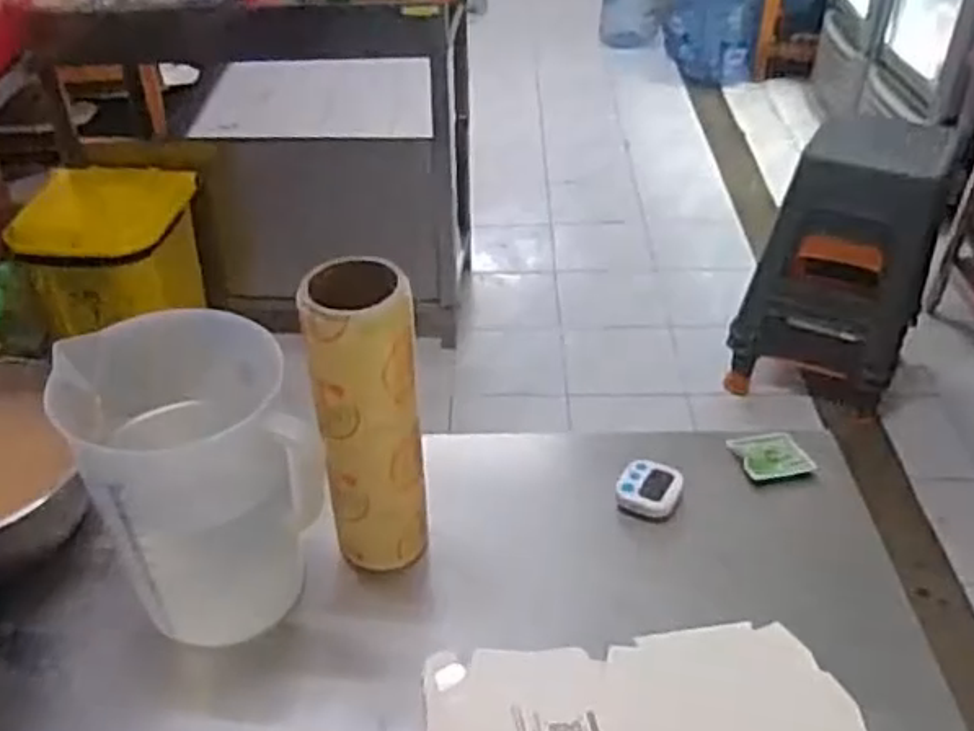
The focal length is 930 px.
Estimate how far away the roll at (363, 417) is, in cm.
84.0
